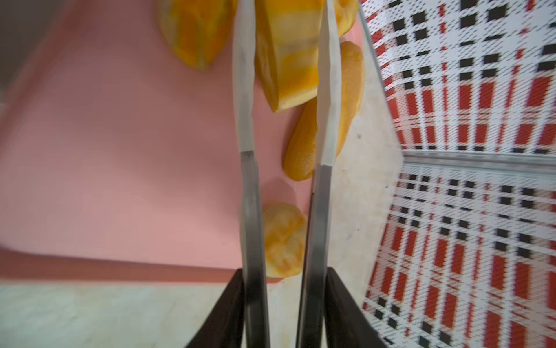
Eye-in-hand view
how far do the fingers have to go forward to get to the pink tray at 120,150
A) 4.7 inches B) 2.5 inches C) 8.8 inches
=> B) 2.5 inches
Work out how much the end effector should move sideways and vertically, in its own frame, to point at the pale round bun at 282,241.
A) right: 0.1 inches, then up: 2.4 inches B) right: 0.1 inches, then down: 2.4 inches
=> B) right: 0.1 inches, then down: 2.4 inches
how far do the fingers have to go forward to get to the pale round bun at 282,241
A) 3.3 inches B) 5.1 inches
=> A) 3.3 inches
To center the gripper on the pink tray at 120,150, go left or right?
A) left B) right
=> A) left
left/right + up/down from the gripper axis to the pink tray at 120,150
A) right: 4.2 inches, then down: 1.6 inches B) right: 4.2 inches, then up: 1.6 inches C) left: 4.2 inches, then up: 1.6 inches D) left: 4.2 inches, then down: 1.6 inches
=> C) left: 4.2 inches, then up: 1.6 inches
